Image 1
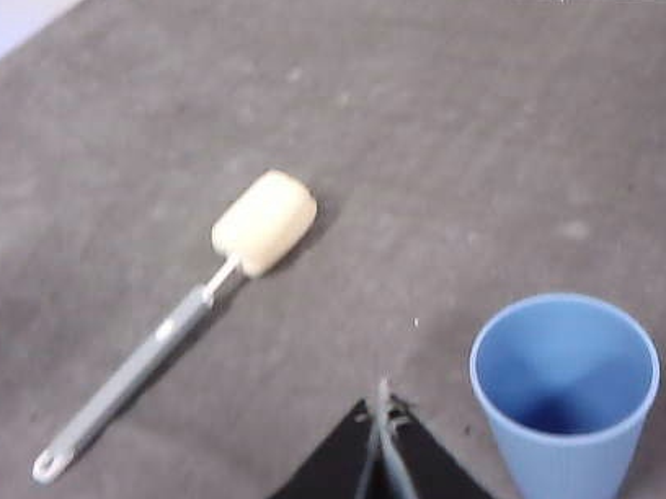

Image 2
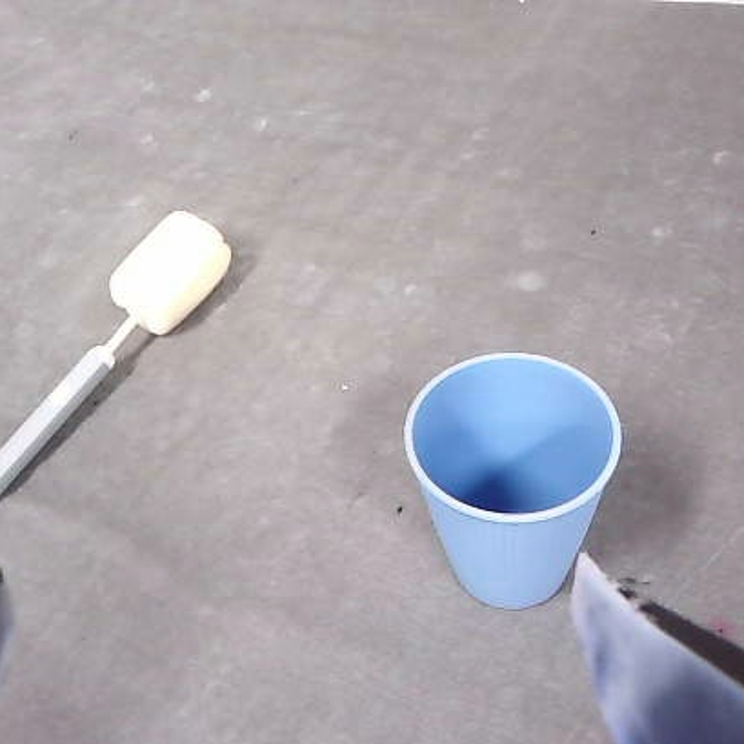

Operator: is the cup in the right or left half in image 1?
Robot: right
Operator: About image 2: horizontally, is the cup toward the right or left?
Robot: right
